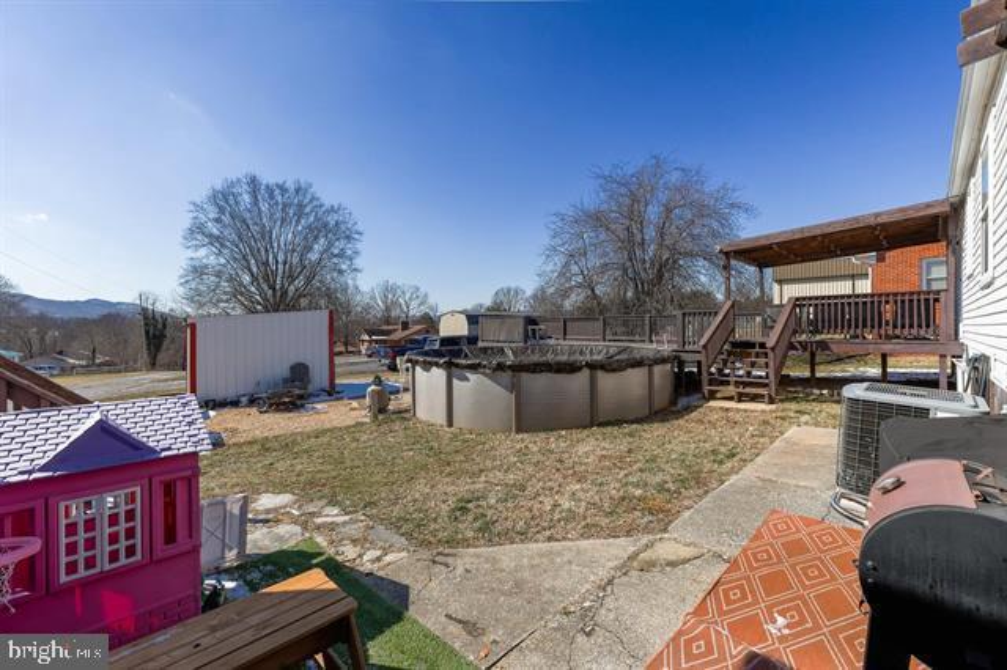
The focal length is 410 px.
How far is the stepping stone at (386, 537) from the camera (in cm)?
369.9
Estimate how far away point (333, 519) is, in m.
4.13
